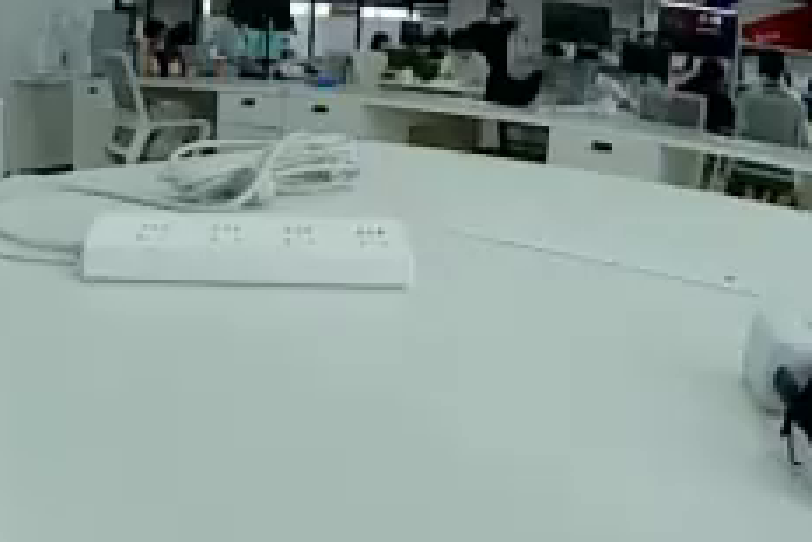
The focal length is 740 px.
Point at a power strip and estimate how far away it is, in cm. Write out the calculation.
Position in the image: (246, 250)
Opposite edges: (82, 244), (411, 253)
Size in the image = sqrt((411 - 82)^2 + (253 - 244)^2) = 329 px
Actual size ≈ 20.5 cm
Distance = focal length * actual size / size in the image = 740 * 20.5 / 329 = 46.1 cm
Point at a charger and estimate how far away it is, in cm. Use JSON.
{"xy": [789, 365], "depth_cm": 28.4}
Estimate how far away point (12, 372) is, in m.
0.309
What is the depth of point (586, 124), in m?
2.451
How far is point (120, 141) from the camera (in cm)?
352.8
